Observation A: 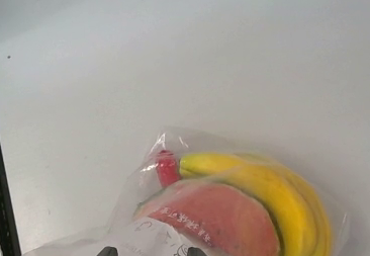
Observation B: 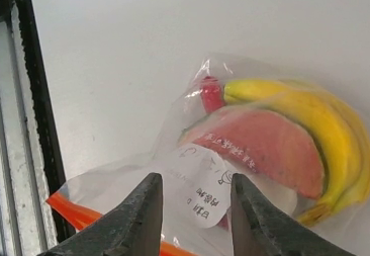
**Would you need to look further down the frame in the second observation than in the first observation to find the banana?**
no

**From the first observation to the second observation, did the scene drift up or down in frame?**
up

